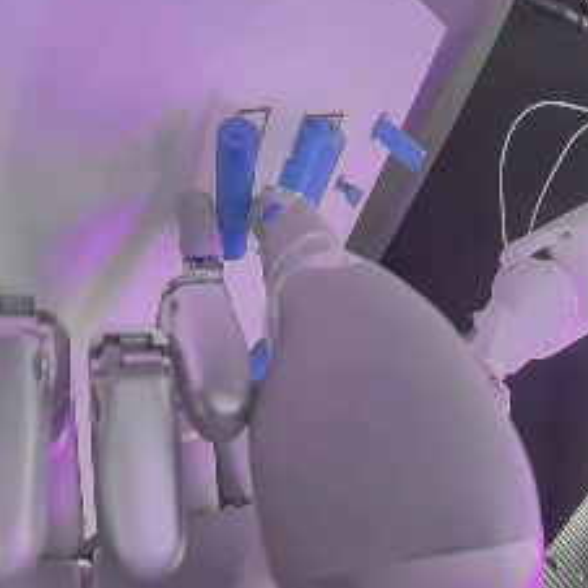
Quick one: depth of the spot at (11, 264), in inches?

3.4 inches

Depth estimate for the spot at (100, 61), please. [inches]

3.1 inches

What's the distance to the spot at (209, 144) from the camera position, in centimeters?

13.4 centimeters

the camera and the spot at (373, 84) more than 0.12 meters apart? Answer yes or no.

Yes

